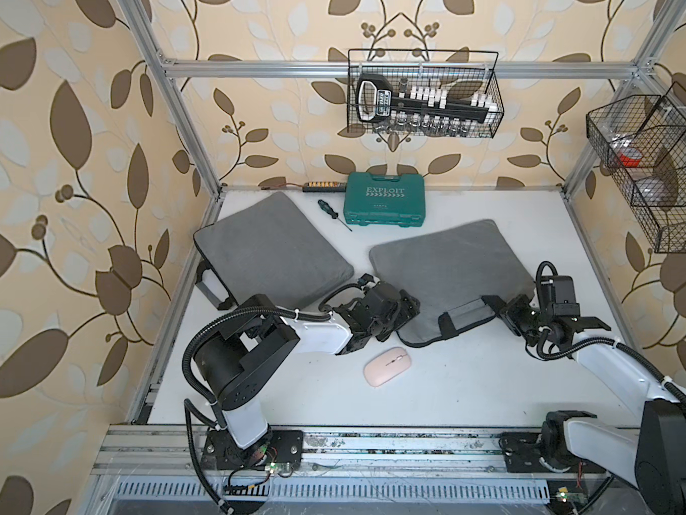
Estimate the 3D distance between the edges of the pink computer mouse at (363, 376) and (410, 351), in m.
0.122
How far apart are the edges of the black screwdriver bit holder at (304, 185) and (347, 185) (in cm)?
14.2
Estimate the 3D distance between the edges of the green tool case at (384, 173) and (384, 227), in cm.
20.7
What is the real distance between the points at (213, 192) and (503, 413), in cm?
107.2
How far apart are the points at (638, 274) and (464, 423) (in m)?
0.604
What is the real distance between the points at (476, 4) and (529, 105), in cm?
32.9
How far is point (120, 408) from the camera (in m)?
0.825
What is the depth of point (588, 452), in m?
0.595
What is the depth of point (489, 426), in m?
0.789
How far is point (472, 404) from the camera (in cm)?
81.9
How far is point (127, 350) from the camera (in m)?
0.844
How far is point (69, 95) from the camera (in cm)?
68.7
